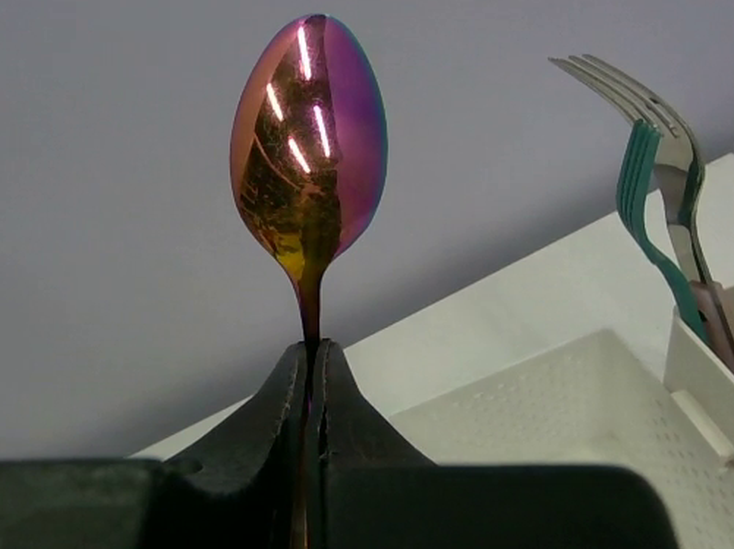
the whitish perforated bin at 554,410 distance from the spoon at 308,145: 23.8cm
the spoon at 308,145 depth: 11.8cm
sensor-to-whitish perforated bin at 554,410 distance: 30.5cm
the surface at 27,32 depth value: 29.7cm
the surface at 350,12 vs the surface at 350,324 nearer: the surface at 350,12
